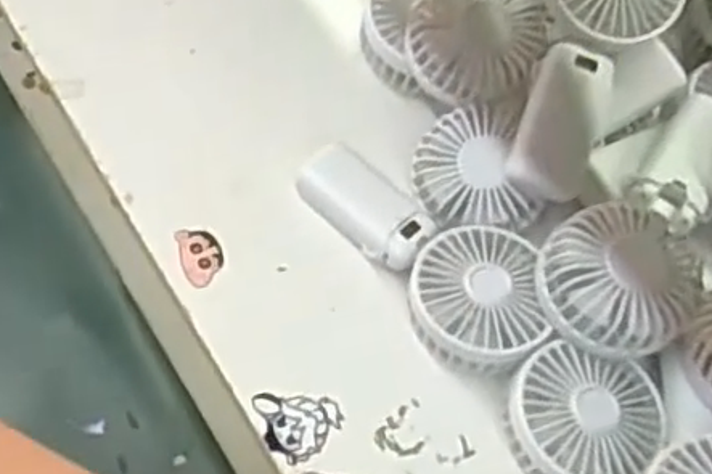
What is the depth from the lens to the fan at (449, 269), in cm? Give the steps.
Edge pixels: (335, 143), (520, 360)
Actual span across the view ≈ 17.9 cm
Span in pixels = √((520 − 335)² + (360 − 143)²) = 285 px
Focal length ≈ 990 px
Distance = focal length × actual span ÷ span in pixels = 990 × 17.9 ÷ 285 = 62.2 cm
